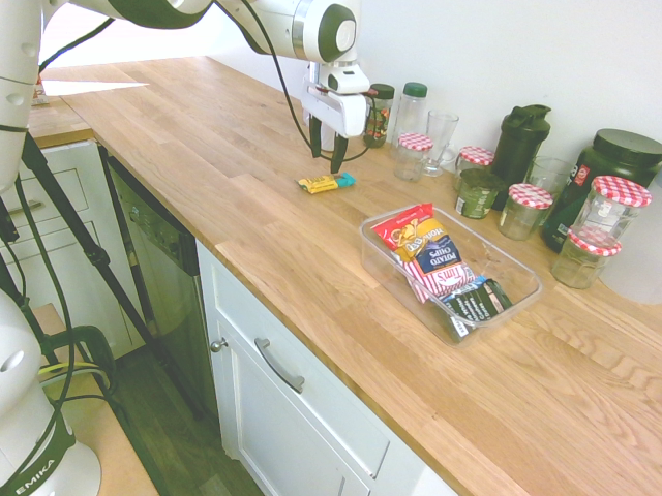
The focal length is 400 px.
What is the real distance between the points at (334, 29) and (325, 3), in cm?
3.8
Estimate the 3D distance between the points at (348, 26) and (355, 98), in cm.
12.0
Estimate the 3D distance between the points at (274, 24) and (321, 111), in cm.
20.5
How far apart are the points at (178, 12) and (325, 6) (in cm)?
37.3
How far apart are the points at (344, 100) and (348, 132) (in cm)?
5.7
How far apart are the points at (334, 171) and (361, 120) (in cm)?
13.5
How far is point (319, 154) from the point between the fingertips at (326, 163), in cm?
4.1
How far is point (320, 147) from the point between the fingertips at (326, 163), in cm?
4.6
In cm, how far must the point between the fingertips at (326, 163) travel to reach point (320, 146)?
4.7
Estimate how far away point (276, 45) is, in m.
0.66
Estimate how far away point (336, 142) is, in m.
0.80
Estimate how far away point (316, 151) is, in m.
0.90
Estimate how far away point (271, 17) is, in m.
0.63
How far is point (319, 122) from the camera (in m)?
0.86
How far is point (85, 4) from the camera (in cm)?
31.8
